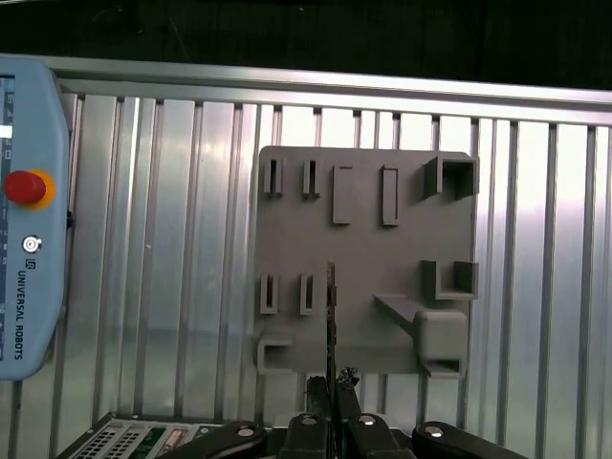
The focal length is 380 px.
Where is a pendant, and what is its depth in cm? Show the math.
Location: (30, 220)
Edges: (34, 59), (34, 372)
Size in the image = 372 - 59 = 313 px
True size ≈ 28.4 cm
Depth = focal length · true size / size in the image = 380 · 28.4 / 313 = 34.5 cm
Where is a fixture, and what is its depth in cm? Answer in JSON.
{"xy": [402, 258], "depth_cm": 36.5}
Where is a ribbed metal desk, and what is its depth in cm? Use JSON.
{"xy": [172, 240], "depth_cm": 36.9}
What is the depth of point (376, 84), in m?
0.375
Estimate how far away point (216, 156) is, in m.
0.372
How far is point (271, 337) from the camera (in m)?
0.335
